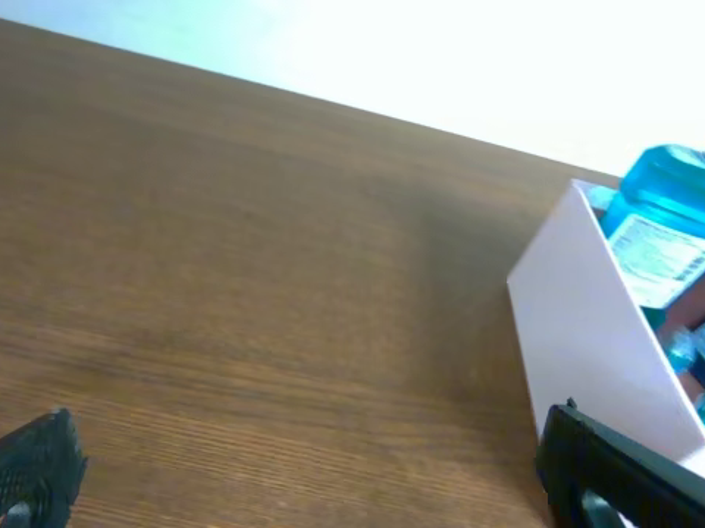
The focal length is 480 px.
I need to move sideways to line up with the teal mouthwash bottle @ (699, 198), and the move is 21.1 cm to the right.
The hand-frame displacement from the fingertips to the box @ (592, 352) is 14.1 cm to the right, 7.2 cm down and 12.4 cm forward.
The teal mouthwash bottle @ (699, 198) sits 25.7 cm from the camera.
